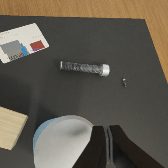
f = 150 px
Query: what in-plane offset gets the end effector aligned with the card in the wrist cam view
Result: Left: 0.147 m / up: 0.110 m.
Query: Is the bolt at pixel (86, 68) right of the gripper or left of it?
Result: Left.
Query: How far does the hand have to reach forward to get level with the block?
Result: About 0.046 m.
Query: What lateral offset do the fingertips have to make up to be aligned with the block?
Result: Left: 0.121 m.
